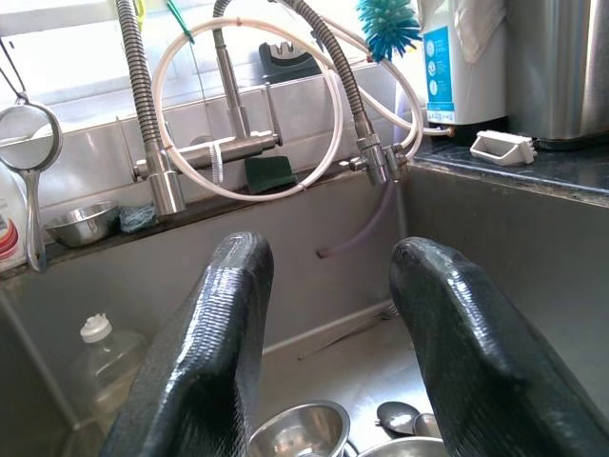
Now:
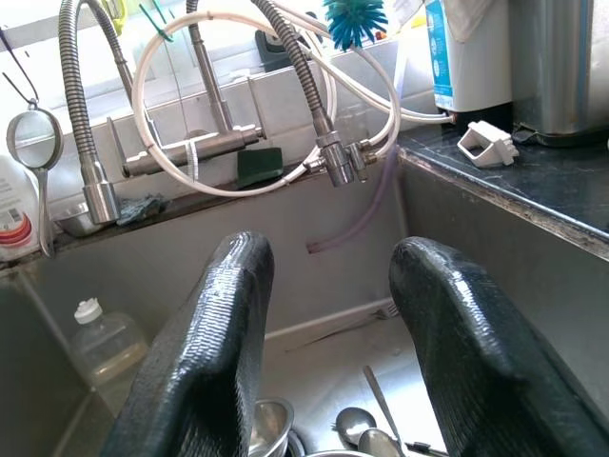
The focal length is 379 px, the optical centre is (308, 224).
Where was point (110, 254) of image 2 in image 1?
[113, 265]
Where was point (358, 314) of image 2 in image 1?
[363, 317]
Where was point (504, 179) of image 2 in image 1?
[537, 172]
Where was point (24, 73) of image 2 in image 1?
[11, 64]
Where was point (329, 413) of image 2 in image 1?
[366, 410]
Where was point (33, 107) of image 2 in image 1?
[23, 101]
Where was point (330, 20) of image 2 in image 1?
[374, 33]
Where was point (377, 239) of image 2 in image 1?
[380, 243]
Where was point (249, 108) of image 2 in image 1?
[261, 115]
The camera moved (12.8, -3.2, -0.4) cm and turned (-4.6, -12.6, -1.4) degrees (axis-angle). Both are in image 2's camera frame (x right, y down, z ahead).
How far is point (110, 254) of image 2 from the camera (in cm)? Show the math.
In image 1: (113, 265)
Lens distortion: small
With the camera's turn undone = (113, 265) rotated by (4.6, 12.6, 1.4) degrees = (209, 229)
Shift in x = 209 - 110 = 99 px
Pixels from centre = 209 - 308 = -99 px
Depth = (focal length * move right - pixels from centre * move ahead) / shift = (379 * 12.8 - (-99) * (-0.4)) / 99 = (4851.2 - 39.6) / 99 = 4811.6 / 99 = 48.6 cm
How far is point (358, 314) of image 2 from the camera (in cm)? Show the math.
In image 1: (363, 317)
Lens distortion: small
With the camera's turn undone = (363, 317) rotated by (4.6, 12.6, 1.4) degrees = (449, 292)
Shift in x = 449 - 358 = 91 px
Pixels from centre = 449 - 308 = 141 px
Depth = (focal length * move right - pixels from centre * move ahead) / shift = (379 * 12.8 - 141 * (-0.4)) / 91 = (4851.2 - (-56.4)) / 91 = 4907.6 / 91 = 53.9 cm
